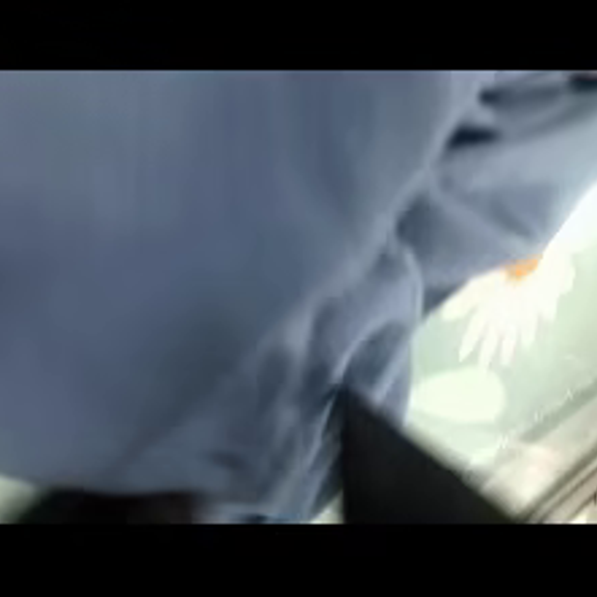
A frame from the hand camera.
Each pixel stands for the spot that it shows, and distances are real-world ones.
### Between pixel (579, 266) and pixel (514, 487), what's the distance? Spell it out.
five inches

### Between pixel (571, 333) and pixel (457, 403), what's the distance? Spell it out.
four inches

### Between pixel (520, 411) and pixel (590, 209), what's the distance? Spell it out.
four inches

